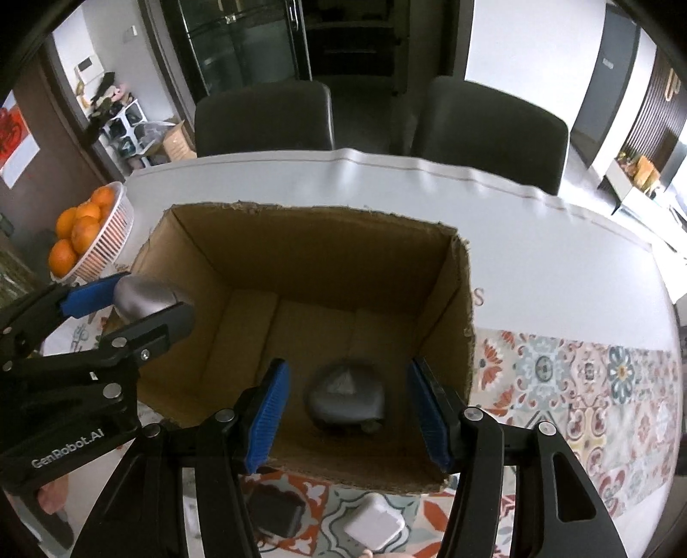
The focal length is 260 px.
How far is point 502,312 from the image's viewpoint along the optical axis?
0.920ft

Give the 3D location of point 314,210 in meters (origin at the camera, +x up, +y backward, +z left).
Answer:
(0.055, -0.164, 0.021)

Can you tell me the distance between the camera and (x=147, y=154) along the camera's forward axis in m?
1.131

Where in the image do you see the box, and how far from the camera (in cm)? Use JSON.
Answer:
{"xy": [466, 344], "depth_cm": 12.0}

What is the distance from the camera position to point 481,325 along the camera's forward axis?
0.905ft

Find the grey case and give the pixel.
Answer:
(346,397)

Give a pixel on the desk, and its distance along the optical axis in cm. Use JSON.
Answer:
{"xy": [558, 241], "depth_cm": 32.3}

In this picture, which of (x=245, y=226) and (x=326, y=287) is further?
(x=326, y=287)

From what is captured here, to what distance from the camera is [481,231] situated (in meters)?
0.335

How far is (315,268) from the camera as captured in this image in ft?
0.721

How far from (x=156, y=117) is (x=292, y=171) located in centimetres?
159.7

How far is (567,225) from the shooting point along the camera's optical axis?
1.106 feet

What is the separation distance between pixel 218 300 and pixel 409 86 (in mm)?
1419

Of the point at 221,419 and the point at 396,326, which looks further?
the point at 396,326

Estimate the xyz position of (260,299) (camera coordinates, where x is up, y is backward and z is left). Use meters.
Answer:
(-0.005, -0.290, 0.099)

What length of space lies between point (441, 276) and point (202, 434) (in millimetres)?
173

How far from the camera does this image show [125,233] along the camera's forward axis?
37.4 centimetres

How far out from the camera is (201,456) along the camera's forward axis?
0.183 feet

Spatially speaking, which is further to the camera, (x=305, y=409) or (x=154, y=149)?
(x=154, y=149)

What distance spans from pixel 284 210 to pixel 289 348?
0.502 ft
